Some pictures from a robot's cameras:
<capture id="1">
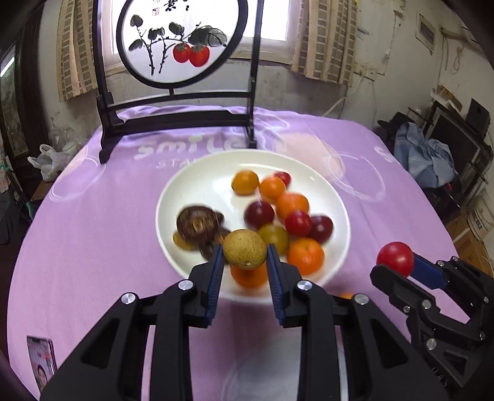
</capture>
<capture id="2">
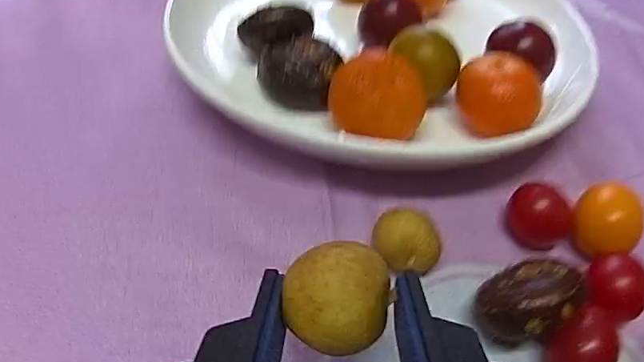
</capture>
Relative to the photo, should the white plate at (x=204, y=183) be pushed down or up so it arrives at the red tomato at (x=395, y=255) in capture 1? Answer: Down.
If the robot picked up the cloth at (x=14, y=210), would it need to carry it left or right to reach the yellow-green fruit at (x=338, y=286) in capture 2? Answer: Right.
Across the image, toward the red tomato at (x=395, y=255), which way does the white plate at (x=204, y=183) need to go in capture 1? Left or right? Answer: Right.
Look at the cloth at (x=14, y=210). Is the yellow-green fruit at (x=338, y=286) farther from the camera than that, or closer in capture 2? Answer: Closer.
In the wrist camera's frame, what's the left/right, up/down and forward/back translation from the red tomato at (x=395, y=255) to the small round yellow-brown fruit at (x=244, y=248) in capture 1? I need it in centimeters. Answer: Left 10.0 centimeters, up 0.8 centimeters, forward 1.7 centimeters.
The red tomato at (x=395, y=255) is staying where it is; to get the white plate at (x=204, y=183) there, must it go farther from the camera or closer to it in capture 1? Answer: Closer.
